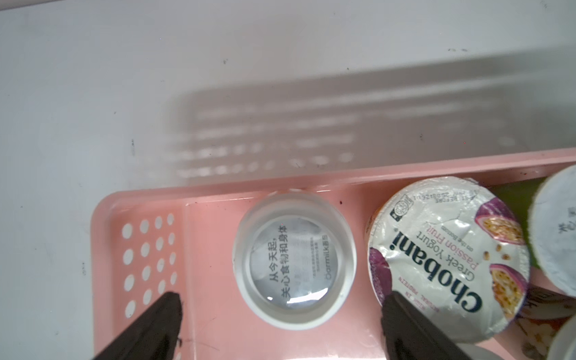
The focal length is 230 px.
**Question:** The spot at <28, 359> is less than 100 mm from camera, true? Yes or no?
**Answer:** No.

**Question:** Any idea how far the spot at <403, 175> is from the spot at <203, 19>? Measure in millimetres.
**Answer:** 221

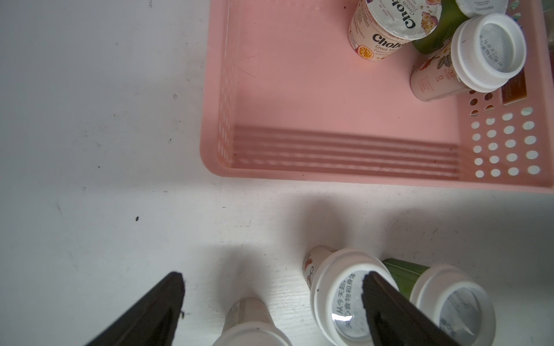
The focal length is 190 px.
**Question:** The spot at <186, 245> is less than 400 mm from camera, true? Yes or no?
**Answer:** Yes.

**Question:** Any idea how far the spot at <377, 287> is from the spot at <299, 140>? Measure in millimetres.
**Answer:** 170

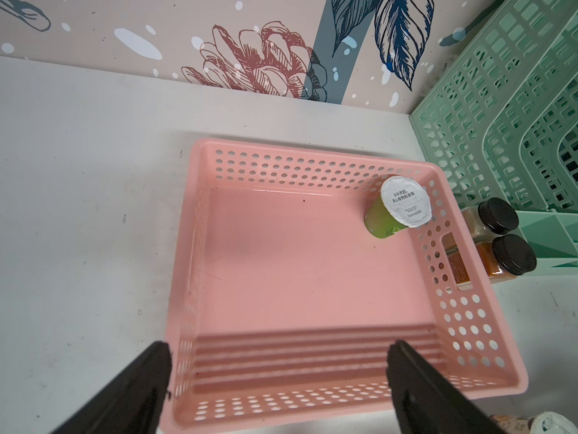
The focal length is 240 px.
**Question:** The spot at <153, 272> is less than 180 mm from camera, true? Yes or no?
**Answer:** No.

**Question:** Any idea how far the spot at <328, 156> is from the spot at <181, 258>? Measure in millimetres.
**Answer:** 207

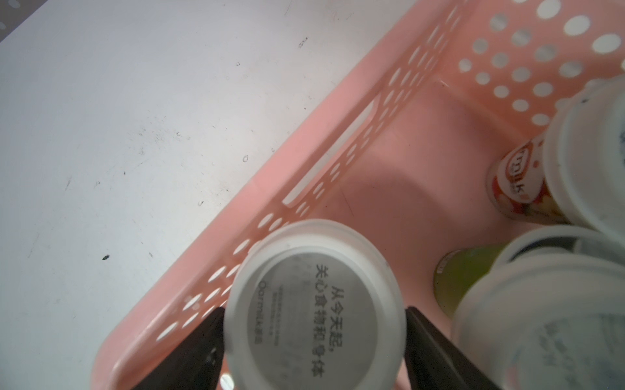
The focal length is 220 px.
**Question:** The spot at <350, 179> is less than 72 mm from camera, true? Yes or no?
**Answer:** No.

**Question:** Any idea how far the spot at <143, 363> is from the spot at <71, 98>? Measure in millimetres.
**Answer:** 237

